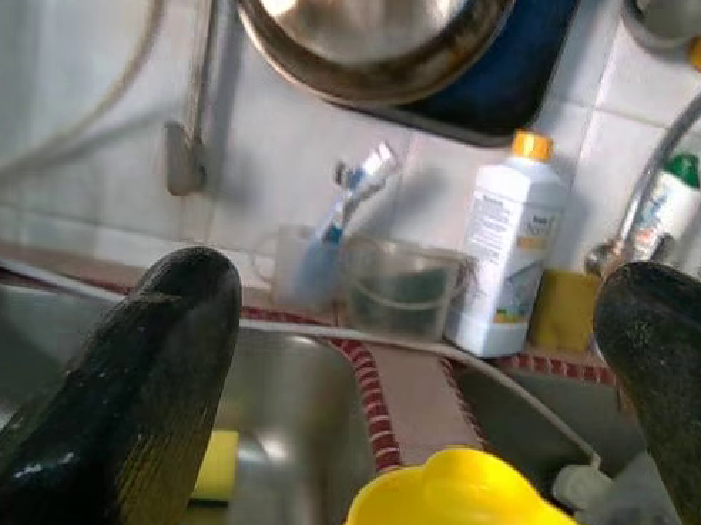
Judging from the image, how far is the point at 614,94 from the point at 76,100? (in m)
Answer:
~0.571 meters
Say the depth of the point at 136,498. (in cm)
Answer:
~6.5 centimeters
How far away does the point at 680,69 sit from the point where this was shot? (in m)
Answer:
~0.616 meters
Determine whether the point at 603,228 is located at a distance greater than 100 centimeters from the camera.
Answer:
no
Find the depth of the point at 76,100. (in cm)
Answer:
~57.6 centimeters
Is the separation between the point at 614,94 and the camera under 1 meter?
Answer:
yes
